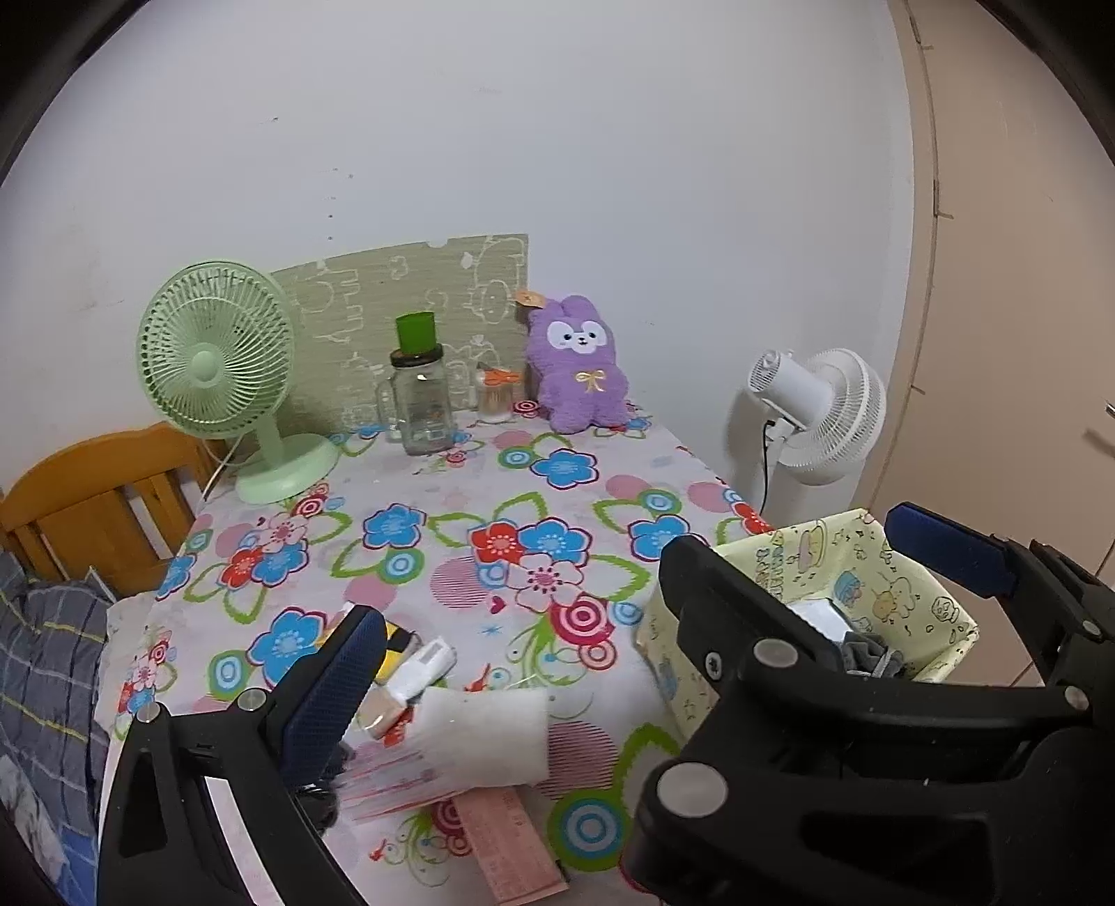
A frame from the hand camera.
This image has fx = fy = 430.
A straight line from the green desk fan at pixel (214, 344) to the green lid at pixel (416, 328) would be 10.0 in long.
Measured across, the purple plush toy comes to 4.7 in.
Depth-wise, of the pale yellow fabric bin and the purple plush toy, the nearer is the pale yellow fabric bin.
